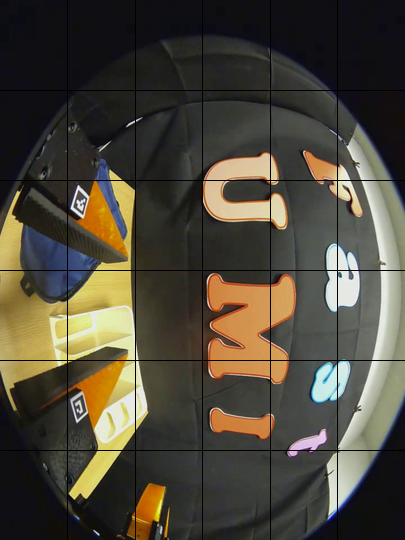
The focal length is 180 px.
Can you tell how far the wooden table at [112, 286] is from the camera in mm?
595
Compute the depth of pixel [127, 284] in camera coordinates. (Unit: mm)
700
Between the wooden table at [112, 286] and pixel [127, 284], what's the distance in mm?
107
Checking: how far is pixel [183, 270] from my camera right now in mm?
641
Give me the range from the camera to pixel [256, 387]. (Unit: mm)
515
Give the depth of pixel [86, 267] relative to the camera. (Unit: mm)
423
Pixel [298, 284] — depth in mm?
507
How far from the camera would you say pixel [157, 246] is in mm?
680
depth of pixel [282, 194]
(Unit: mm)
538
